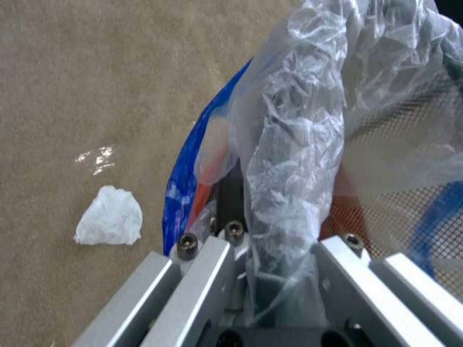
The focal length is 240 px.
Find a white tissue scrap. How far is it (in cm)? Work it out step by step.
Location: (111, 220)
Endpoints: (83, 215), (142, 215)
Span in the image = 142 − 83 = 59 px
Actual span ≈ 10.3 cm
Depth = focal length × actual span ÷ span in the image = 240 × 10.3 ÷ 59 = 41.9 cm
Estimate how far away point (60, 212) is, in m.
0.423
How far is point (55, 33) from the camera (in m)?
0.541
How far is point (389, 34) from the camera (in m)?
0.130
